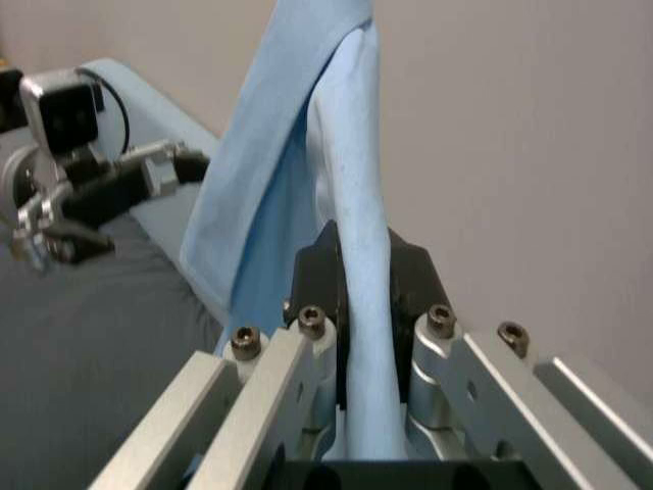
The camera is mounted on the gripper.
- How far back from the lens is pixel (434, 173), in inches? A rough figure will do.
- 25 inches
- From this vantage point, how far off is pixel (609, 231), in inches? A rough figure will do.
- 19 inches
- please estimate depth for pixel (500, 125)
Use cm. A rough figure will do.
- 54 centimetres
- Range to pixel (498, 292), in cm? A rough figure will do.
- 59 centimetres
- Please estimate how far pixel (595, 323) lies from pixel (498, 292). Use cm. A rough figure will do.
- 14 centimetres
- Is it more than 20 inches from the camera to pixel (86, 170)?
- no
